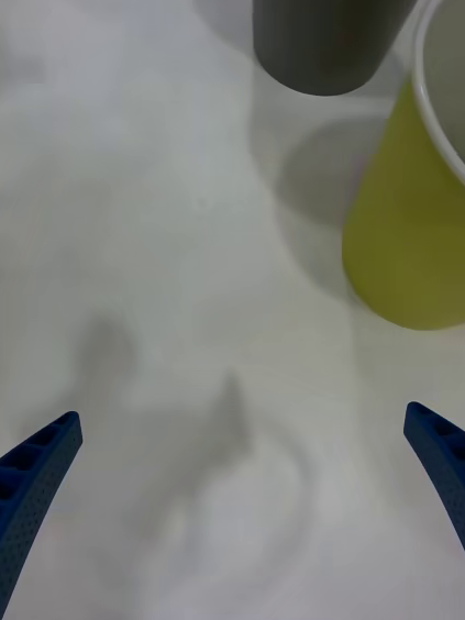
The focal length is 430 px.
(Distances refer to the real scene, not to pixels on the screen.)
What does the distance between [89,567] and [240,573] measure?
0.117 m

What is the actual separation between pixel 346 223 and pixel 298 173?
0.270 ft

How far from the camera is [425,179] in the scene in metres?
0.226

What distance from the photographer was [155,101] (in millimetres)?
467

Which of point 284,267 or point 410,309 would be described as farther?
point 284,267

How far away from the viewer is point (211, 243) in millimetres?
425

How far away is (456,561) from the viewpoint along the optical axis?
358 mm

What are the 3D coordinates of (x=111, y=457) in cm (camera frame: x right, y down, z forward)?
(-10.0, 12.2, 36.1)

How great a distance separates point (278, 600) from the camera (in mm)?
344

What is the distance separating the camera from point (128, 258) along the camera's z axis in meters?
0.413

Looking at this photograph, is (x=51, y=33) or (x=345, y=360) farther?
(x=51, y=33)

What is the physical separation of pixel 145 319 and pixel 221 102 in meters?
0.259

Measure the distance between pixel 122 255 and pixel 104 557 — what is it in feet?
0.839

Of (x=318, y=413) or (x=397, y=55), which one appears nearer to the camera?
(x=318, y=413)

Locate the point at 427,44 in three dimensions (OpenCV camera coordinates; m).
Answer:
(0.107, -0.146, 0.229)

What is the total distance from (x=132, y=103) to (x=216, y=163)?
0.116 meters

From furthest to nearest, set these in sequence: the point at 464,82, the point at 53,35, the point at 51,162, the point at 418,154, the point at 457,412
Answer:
the point at 53,35 > the point at 51,162 > the point at 457,412 > the point at 464,82 > the point at 418,154

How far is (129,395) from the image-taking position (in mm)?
378

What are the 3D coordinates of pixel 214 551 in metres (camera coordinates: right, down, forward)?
(-0.014, 0.194, 0.350)

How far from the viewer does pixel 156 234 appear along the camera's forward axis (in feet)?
1.389

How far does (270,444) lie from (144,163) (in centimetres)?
30.4

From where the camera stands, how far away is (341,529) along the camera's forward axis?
0.362m

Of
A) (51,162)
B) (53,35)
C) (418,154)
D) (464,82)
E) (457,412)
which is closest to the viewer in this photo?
(418,154)
